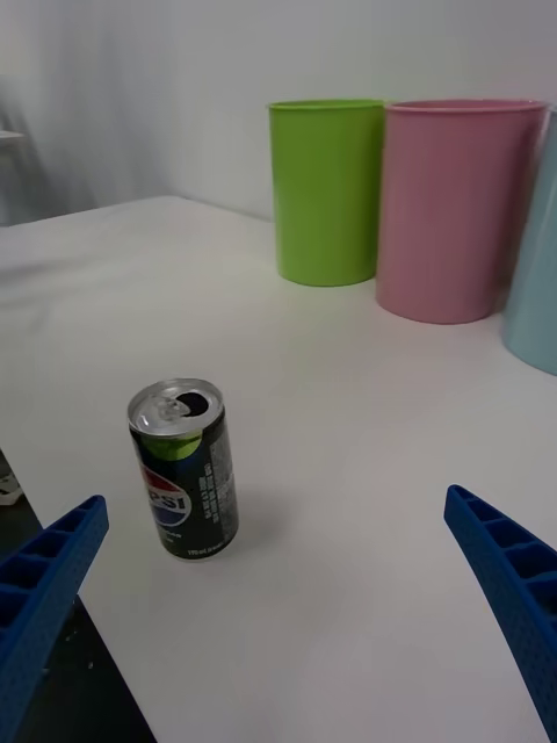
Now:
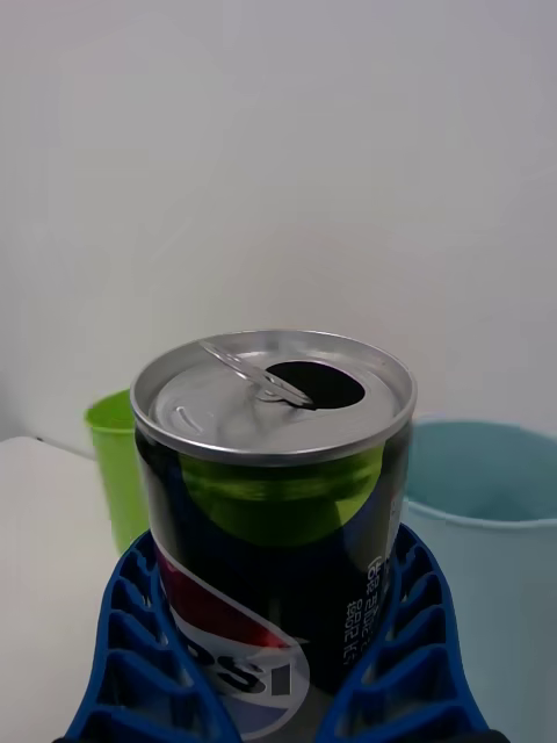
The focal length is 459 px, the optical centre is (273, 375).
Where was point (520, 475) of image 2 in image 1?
out of view
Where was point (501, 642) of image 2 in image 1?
out of view
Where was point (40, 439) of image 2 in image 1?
[186, 198]
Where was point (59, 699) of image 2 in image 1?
[240, 318]
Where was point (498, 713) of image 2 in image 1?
out of view
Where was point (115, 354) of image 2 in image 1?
[275, 87]
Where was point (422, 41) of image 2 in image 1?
out of view
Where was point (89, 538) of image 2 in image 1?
[243, 250]
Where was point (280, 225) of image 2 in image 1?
out of view
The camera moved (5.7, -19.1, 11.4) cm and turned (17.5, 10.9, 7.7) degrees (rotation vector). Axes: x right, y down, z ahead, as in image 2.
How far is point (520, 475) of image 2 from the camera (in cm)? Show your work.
Match in image 1: out of view, so can't triangulate
Estimated depth ≈ 40.0 cm
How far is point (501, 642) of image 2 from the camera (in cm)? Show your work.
Match in image 1: out of view, so can't triangulate
Estimated depth ≈ 30.9 cm
